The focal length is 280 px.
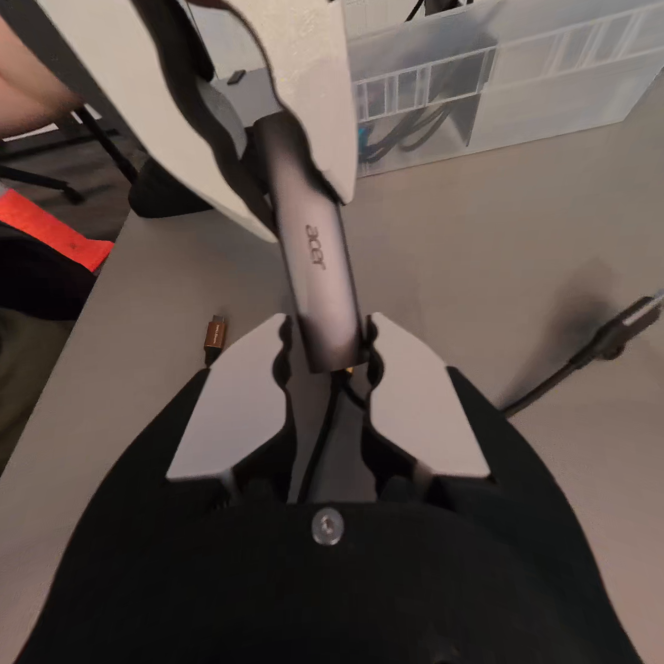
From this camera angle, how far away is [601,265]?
0.595ft

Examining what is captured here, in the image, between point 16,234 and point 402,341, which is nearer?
point 402,341

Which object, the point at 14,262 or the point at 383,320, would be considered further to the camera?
the point at 14,262

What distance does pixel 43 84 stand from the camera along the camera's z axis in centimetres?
23.6

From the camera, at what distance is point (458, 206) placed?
0.761 ft

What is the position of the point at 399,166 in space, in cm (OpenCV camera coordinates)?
(6.5, -15.8, 26.7)

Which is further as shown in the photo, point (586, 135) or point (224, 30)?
point (224, 30)

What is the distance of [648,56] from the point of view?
0.202 meters

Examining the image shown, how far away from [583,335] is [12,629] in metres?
0.340

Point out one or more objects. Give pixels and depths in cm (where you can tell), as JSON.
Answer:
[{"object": "table", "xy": [467, 269], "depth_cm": 19.9}, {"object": "clear plastic organiser box", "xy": [503, 90]}]

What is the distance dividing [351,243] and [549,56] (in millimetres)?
186

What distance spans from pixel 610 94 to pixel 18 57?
0.467 meters

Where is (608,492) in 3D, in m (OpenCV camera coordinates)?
(0.124, 0.072, 0.125)

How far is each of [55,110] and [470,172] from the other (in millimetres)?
391

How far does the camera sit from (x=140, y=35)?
0.081 m

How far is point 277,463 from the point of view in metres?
0.073

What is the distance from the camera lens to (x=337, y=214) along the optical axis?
121 mm

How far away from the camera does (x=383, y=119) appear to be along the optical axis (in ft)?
0.744
